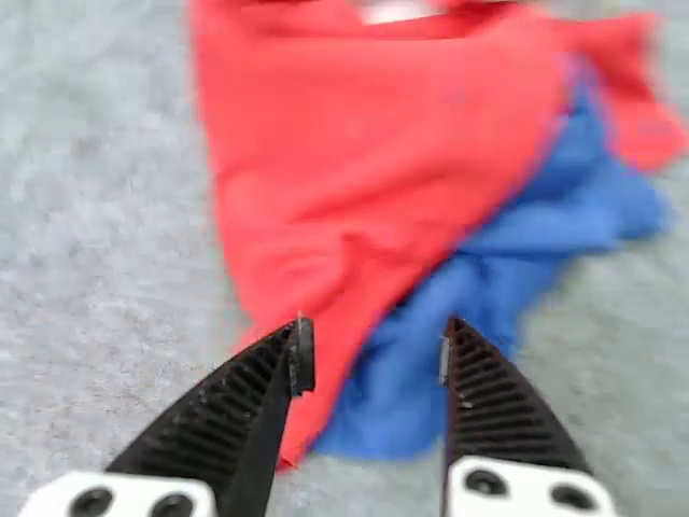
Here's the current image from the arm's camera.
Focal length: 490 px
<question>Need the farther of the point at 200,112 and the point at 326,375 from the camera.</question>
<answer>point at 200,112</answer>
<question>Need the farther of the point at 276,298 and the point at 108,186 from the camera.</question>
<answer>point at 108,186</answer>
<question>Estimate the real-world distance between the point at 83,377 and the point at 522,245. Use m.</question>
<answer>0.207</answer>
